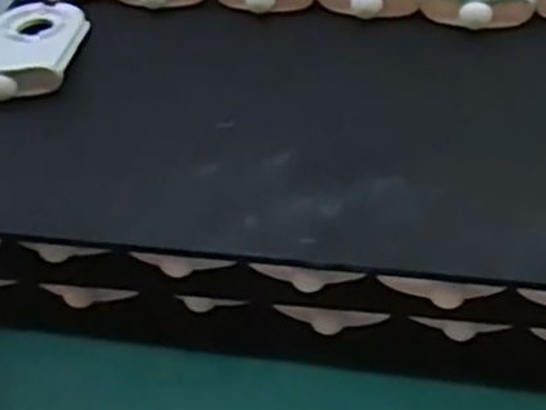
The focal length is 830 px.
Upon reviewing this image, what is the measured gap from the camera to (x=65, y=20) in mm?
487

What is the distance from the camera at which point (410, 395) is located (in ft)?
1.202

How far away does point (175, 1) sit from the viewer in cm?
49.0

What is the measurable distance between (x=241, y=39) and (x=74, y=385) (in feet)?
0.687

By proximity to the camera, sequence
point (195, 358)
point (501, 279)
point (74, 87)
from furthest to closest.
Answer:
point (74, 87) → point (195, 358) → point (501, 279)

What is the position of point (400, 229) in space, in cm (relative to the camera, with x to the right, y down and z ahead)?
(5.5, 1.0, 35.9)

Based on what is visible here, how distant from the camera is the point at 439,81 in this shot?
1.441 ft

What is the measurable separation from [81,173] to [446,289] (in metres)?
0.186

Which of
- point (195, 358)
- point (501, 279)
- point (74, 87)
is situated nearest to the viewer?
point (501, 279)

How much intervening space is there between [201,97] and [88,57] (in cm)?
8.0

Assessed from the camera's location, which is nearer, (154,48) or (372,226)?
(372,226)

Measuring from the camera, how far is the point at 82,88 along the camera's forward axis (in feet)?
1.472

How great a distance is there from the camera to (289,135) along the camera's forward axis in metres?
0.406

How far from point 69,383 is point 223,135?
0.138 metres

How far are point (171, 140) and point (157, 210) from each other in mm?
50

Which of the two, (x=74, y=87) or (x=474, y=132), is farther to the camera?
(x=74, y=87)

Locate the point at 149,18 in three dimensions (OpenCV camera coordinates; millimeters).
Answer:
(-73, -110, 487)

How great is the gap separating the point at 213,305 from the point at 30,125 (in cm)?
13.8

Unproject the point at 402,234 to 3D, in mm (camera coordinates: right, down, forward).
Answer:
(56, 13, 357)

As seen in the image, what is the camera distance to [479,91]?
0.431m

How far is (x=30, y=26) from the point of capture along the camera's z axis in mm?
486

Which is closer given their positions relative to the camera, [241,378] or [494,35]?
[241,378]

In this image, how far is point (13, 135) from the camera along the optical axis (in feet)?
1.400
